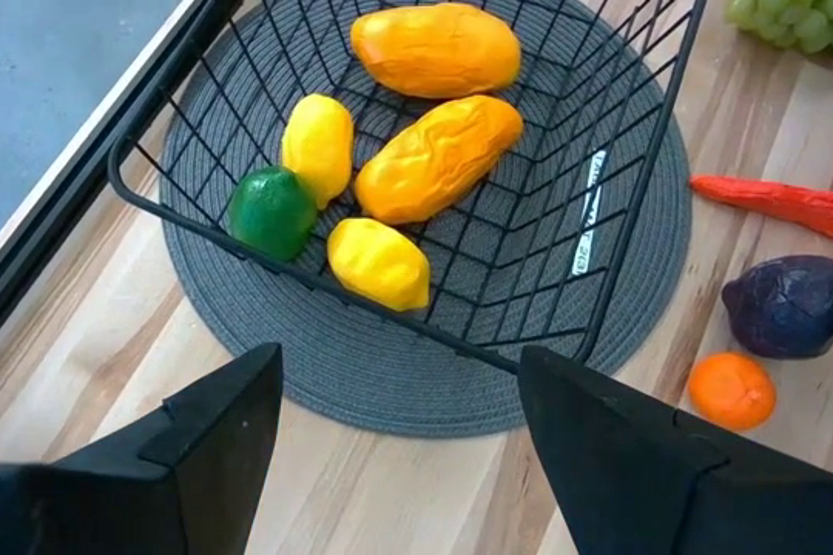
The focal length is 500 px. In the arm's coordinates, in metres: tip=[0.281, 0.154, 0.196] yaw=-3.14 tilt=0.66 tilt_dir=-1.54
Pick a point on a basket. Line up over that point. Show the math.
Basket: at (508, 244)
Where the gripper would land: (392, 416)
Offset right in the picture ≈ 0.078 m
Offset up in the picture ≈ 0.111 m
Picture right, in the arm's axes = (cos(yaw), sin(yaw)) = (cos(-3.14), sin(-3.14)) = (-1.000, -0.002)
Picture up, in the arm's axes = (-sin(yaw), cos(yaw)) = (0.002, -1.000)
Move = offset right · picture right + offset up · picture up = 0.078 · (-1.000, -0.002) + 0.111 · (0.002, -1.000) = (-0.078, -0.111) m
Target = tip + move = (0.281, 0.154) + (-0.078, -0.111) = (0.203, 0.043) m
Length of the move = √((-0.078)² + (-0.111)²) = 0.136 m
Lined up before the move (within 0.02 m)? 0.136 ≥ 0.02, so no
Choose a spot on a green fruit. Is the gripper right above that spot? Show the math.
Green fruit: at (272, 202)
Where the gripper would land: (392, 416)
Offset right in the picture ≈ -0.067 m
Offset up in the picture ≈ 0.112 m
Picture right, in the arm's axes = (cos(yaw), sin(yaw)) = (cos(-3.14), sin(-3.14)) = (-1.000, -0.002)
Picture up, in the arm's axes = (-sin(yaw), cos(yaw)) = (0.002, -1.000)
Move = offset right · picture right + offset up · picture up = -0.067 · (-1.000, -0.002) + 0.112 · (0.002, -1.000) = (0.067, -0.112) m
Target = tip + move = (0.281, 0.154) + (0.067, -0.112) = (0.348, 0.042) m
Length of the move = √(0.067² + (-0.112)²) = 0.131 m
Lined up (within 0.02 m)? 0.131 ≥ 0.02, so no
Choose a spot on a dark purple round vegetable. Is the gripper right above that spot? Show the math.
Dark purple round vegetable: at (789, 301)
Where the gripper would land: (392, 416)
Offset right in the picture ≈ 0.219 m
Offset up in the picture ≈ 0.059 m
Picture right, in the arm's axes = (cos(yaw), sin(yaw)) = (cos(-3.14), sin(-3.14)) = (-1.000, -0.002)
Picture up, in the arm's axes = (-sin(yaw), cos(yaw)) = (0.002, -1.000)
Move = offset right · picture right + offset up · picture up = 0.219 · (-1.000, -0.002) + 0.059 · (0.002, -1.000) = (-0.219, -0.059) m
Target = tip + move = (0.281, 0.154) + (-0.219, -0.059) = (0.062, 0.095) m
Length of the move = √((-0.219)² + (-0.059)²) = 0.227 m
Lined up (within 0.02 m)? 0.227 ≥ 0.02, so no
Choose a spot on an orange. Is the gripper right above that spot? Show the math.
Orange: at (730, 386)
Where the gripper would land: (392, 416)
Offset right in the picture ≈ 0.193 m
Offset up in the picture ≈ 0.015 m
Picture right, in the arm's axes = (cos(yaw), sin(yaw)) = (cos(-3.14), sin(-3.14)) = (-1.000, -0.002)
Picture up, in the arm's axes = (-sin(yaw), cos(yaw)) = (0.002, -1.000)
Move = offset right · picture right + offset up · picture up = 0.193 · (-1.000, -0.002) + 0.015 · (0.002, -1.000) = (-0.193, -0.015) m
Target = tip + move = (0.281, 0.154) + (-0.193, -0.015) = (0.088, 0.139) m
Length of the move = √((-0.193)² + (-0.015)²) = 0.194 m
Lined up (within 0.02 m)? 0.194 ≥ 0.02, so no
